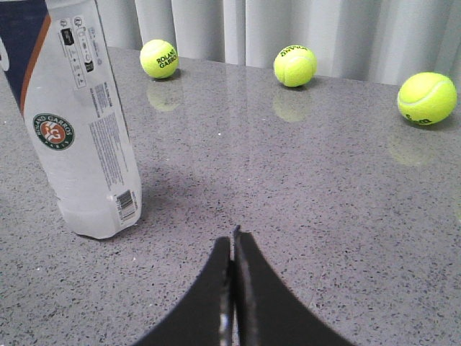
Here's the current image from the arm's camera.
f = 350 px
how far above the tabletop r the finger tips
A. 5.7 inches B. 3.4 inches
A
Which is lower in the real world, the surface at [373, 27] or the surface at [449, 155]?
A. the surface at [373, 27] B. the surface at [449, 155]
B
